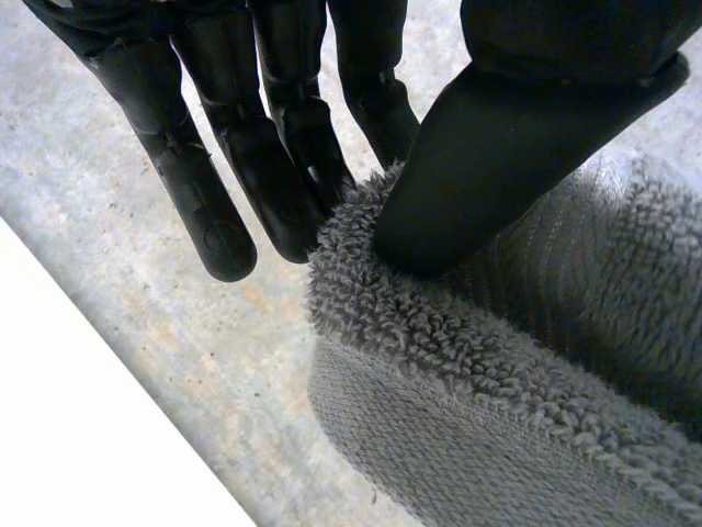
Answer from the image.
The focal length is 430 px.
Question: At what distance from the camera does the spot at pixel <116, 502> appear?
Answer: Estimated at 60.7 centimetres.

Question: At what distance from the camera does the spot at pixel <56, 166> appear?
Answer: Estimated at 71.5 centimetres.

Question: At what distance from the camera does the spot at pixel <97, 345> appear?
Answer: Estimated at 65.4 centimetres.

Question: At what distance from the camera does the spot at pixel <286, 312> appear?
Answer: Estimated at 67.8 centimetres.

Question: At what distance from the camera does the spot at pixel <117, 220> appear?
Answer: Estimated at 70.3 centimetres.

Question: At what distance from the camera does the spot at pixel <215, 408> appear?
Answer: Estimated at 65.7 centimetres.

